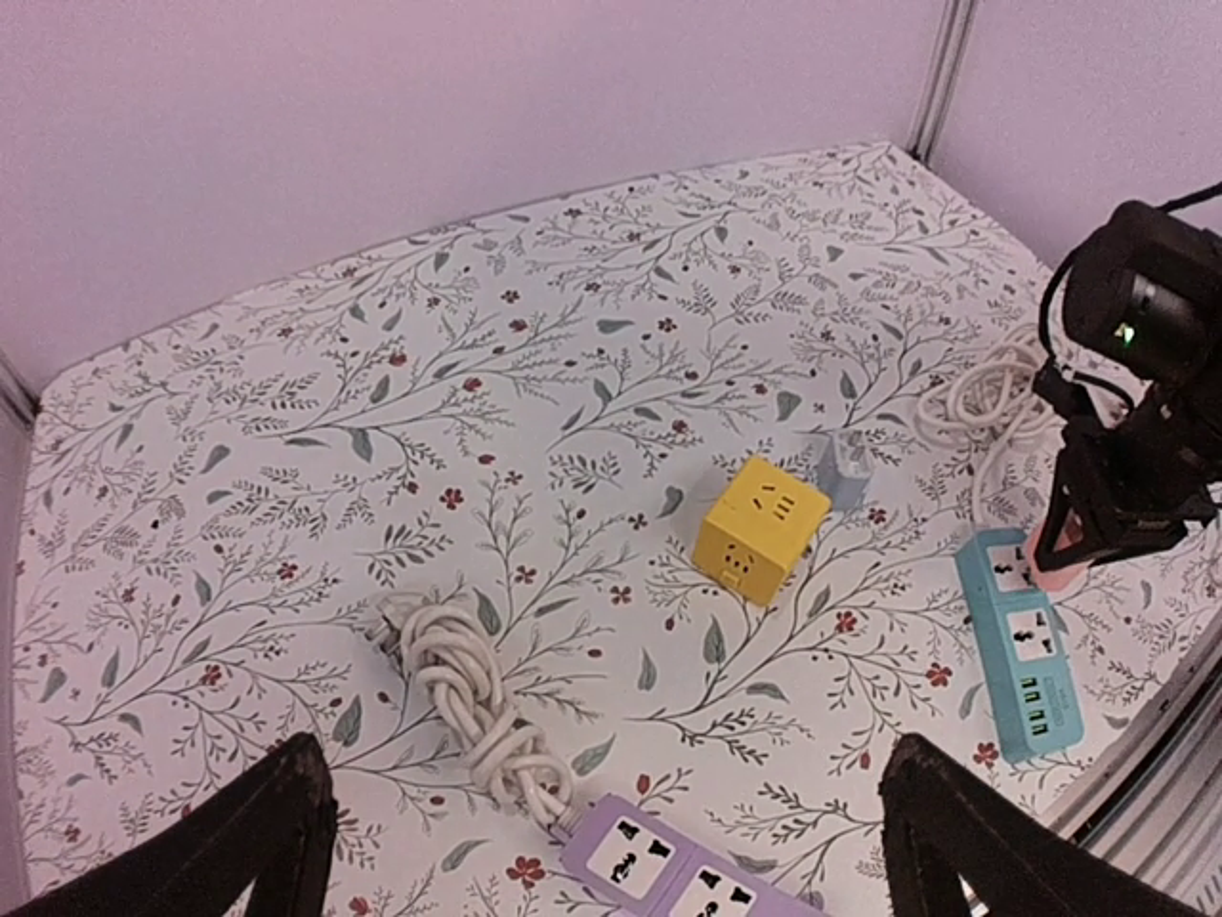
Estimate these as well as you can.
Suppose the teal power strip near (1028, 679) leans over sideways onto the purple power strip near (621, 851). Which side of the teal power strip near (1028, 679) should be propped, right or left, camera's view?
left
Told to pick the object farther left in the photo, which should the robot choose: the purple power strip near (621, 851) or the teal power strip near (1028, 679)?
the purple power strip
